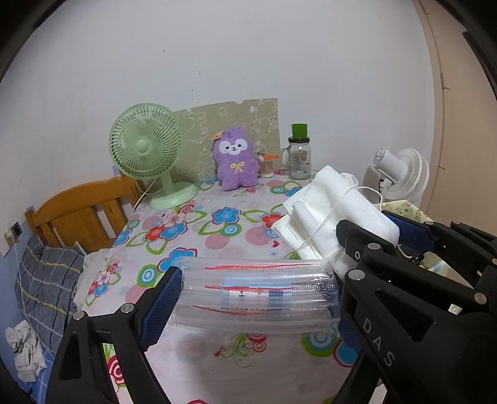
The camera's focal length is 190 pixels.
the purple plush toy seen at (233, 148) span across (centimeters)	12.1
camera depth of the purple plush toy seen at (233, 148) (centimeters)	58.9
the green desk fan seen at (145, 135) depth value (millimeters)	399
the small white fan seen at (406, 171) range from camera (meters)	0.602
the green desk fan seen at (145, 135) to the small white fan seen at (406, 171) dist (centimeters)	95.4
